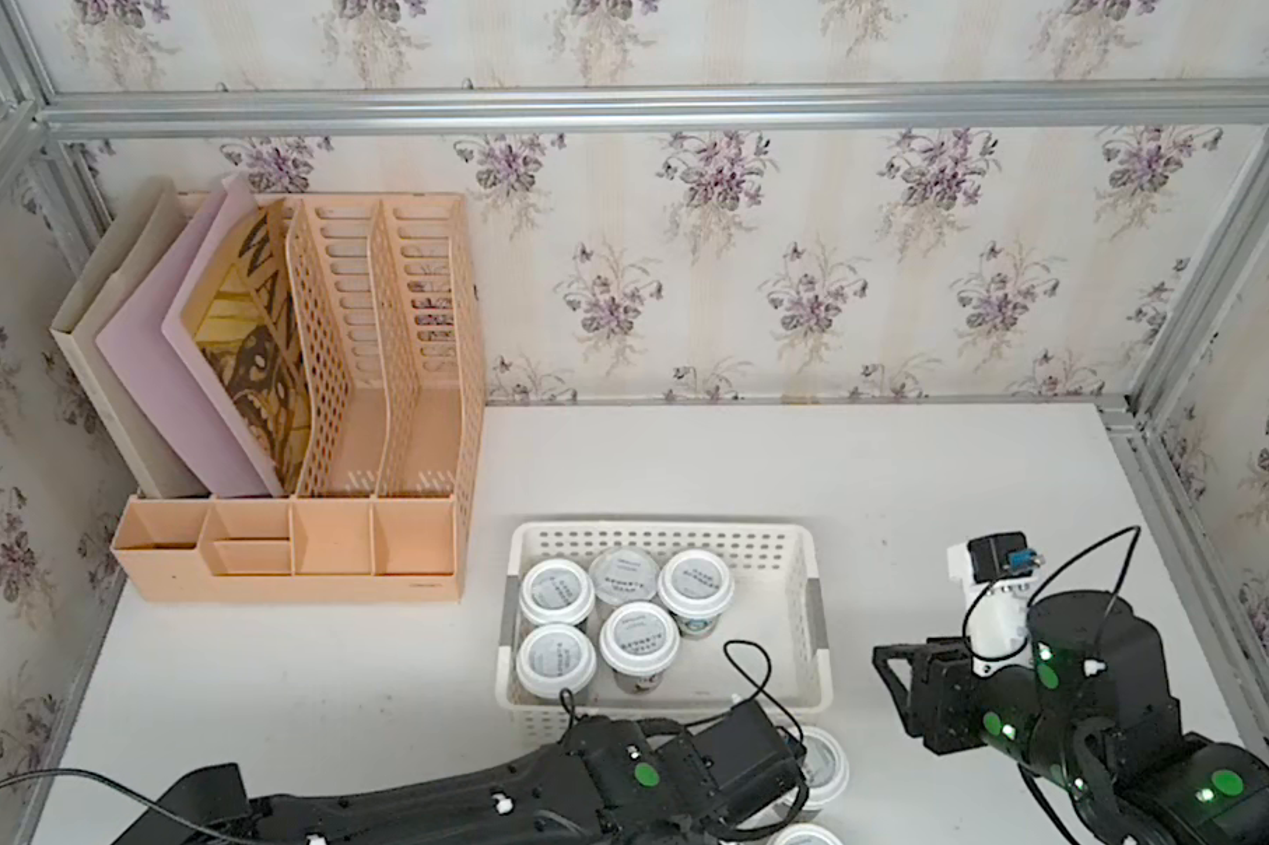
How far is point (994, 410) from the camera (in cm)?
125.8
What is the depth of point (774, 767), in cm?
63.3
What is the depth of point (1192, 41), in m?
0.953
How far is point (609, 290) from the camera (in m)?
1.164
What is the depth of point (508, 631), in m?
0.943
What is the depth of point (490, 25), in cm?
94.0
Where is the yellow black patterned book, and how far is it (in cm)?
(242, 323), 99.5 cm
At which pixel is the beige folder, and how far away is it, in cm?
(149, 225), 95.5 cm
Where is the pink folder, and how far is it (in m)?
(144, 336), 0.885 m
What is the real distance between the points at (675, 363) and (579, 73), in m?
0.373
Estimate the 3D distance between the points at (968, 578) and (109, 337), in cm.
72.6
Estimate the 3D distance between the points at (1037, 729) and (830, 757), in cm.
26.5
